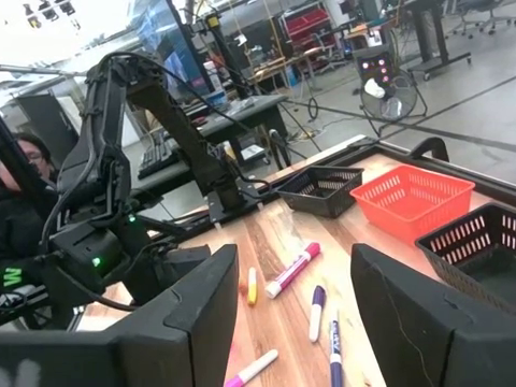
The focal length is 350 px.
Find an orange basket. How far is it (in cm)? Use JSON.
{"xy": [414, 199], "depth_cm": 58.4}
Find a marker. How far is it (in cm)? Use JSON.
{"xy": [275, 286], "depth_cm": 50.6}
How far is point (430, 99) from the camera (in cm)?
372.8
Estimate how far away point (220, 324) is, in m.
0.08
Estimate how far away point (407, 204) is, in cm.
58.6
